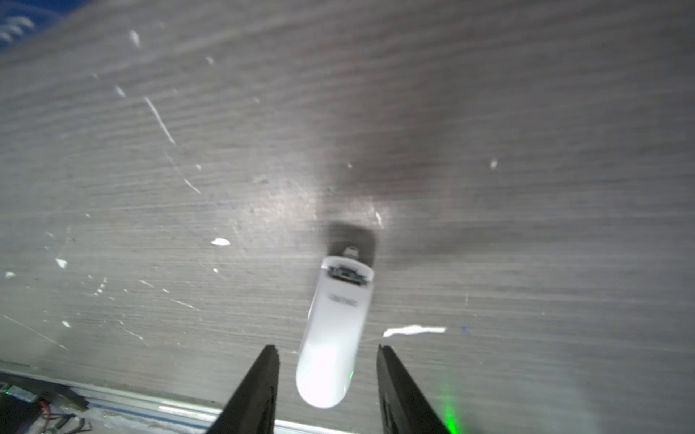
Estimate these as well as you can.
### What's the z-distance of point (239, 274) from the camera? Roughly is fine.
Somewhere near 14 cm.

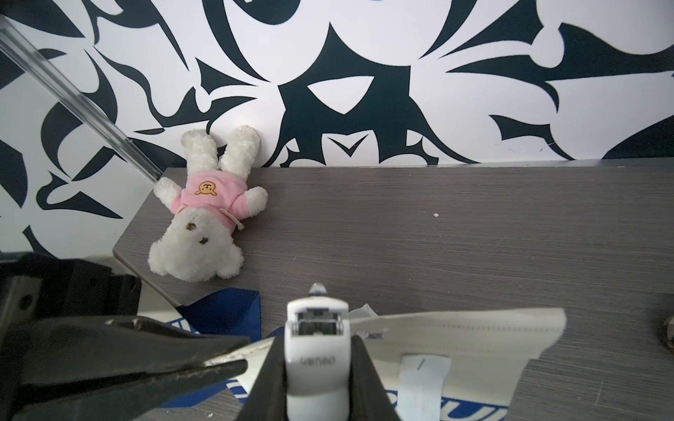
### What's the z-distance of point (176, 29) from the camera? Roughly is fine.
Somewhere near 39 cm.

